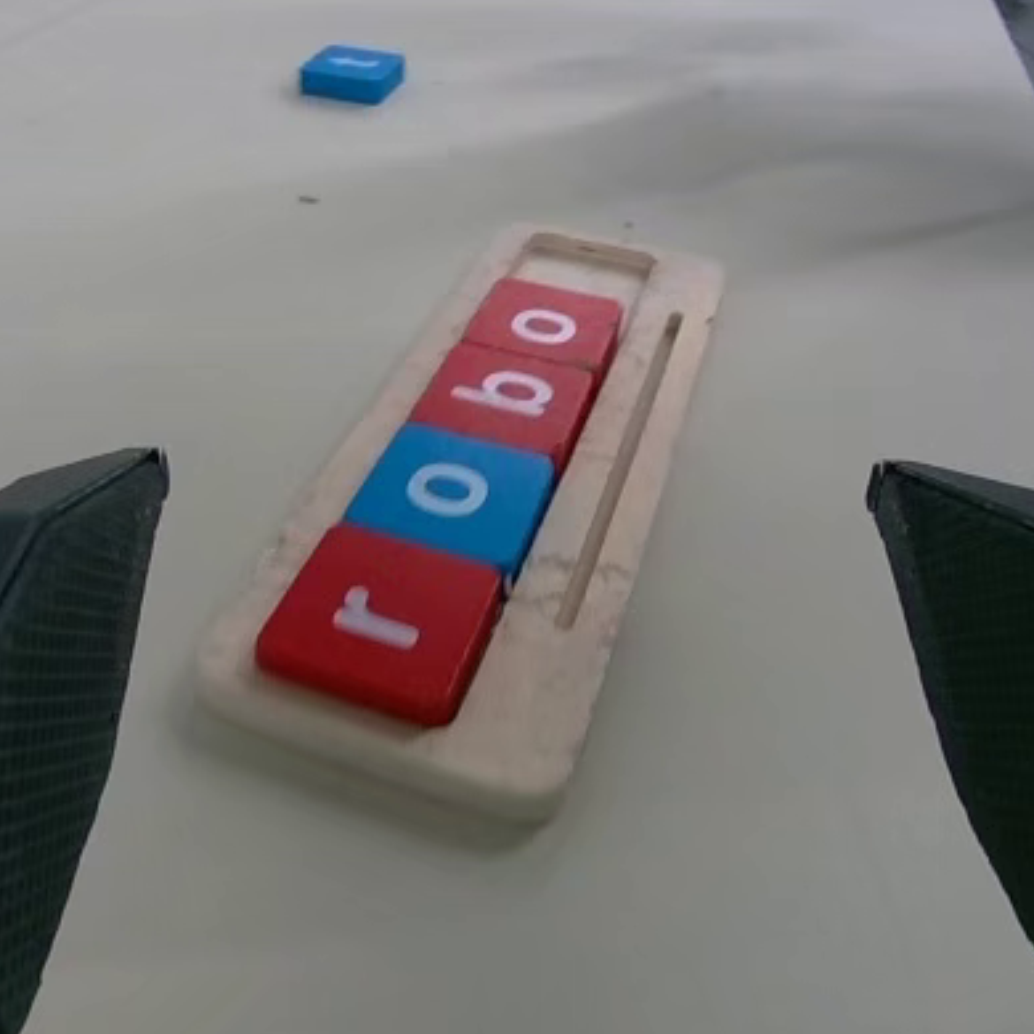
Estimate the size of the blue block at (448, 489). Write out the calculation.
Actual size ≈ 3.0 cm
Edge pixels: (377, 465), (540, 521)
Size in the image = sqrt((540 - 377)^2 + (521 - 465)^2) = 172 px
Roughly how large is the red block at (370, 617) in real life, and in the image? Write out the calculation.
Actual size ≈ 3.0 cm
Edge pixels: (290, 591), (481, 655)
Size in the image = sqrt((481 - 290)^2 + (655 - 591)^2) = 201 px
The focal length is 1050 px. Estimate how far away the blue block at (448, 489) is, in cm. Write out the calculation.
Distance from the camera = focal length * actual size / size in the image = 1050 * 3.0 / 172 = 18.3 cm
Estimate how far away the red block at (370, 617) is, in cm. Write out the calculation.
Distance from the camera = focal length * actual size / size in the image = 1050 * 3.0 / 201 = 15.7 cm
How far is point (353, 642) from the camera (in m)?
0.147
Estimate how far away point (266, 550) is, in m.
0.181
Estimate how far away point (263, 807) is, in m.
0.141
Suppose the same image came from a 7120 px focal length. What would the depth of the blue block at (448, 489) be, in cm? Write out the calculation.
Distance from the camera = focal length * actual size / size in the image = 7120 * 3.0 / 172 = 124.2 cm
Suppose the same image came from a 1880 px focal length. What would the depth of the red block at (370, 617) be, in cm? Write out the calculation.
Distance from the camera = focal length * actual size / size in the image = 1880 * 3.0 / 201 = 28.1 cm
